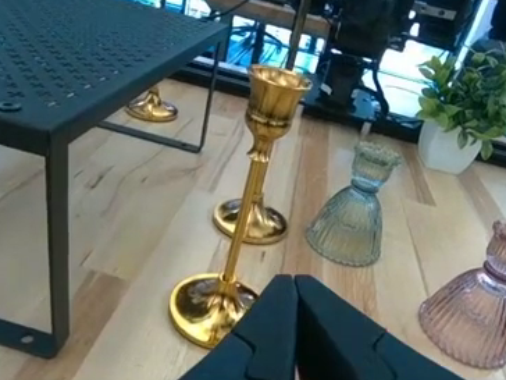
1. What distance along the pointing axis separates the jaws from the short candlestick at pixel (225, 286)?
0.168 m or so.
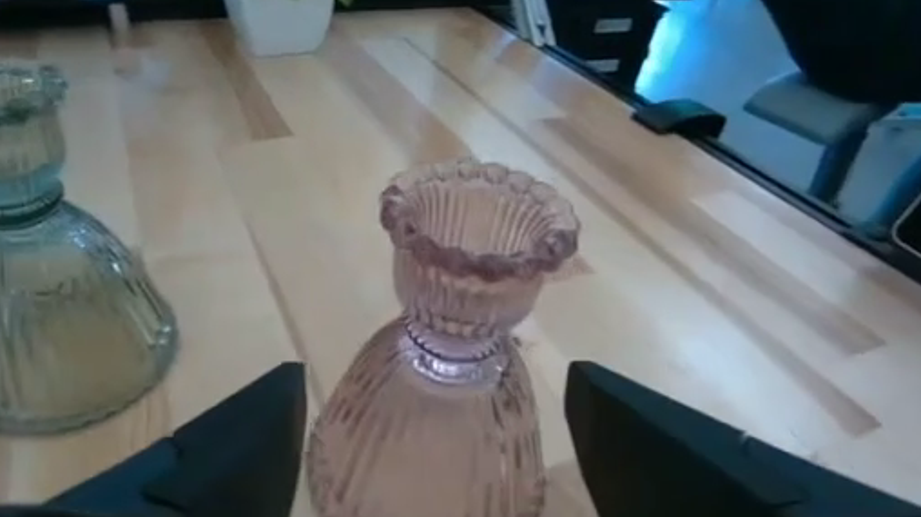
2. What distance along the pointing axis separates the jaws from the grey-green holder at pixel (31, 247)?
0.060 m or so.
